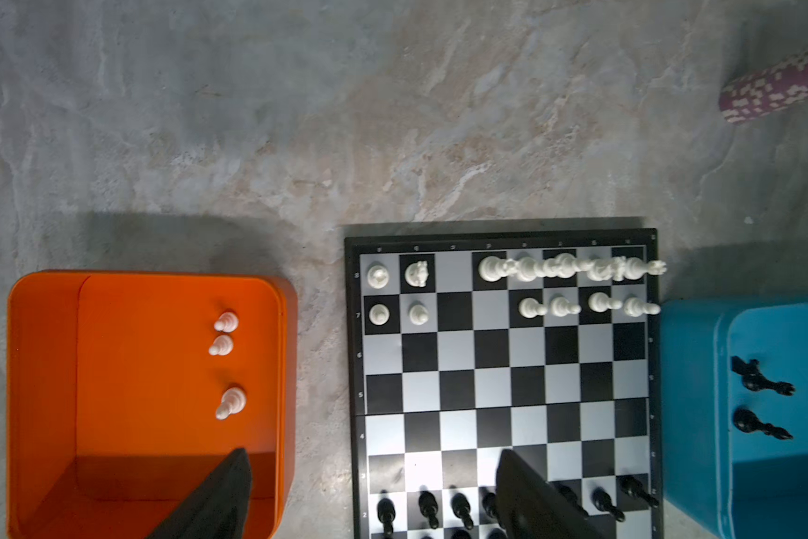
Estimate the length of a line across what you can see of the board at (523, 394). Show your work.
True size ~ 27.7 cm
Edge pixels: (350, 400), (658, 391)
Size in the image = sqrt((658 - 350)**2 + (400 - 391)**2) = 308 px
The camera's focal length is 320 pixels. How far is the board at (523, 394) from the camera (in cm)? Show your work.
Depth = focal length * true size / size in the image = 320 * 27.7 / 308 = 28.8 cm
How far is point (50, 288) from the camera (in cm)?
23.9
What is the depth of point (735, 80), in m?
0.30
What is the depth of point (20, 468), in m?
0.22
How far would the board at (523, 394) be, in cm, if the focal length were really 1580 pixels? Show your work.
Depth = focal length * true size / size in the image = 1580 * 27.7 / 308 = 142.1 cm
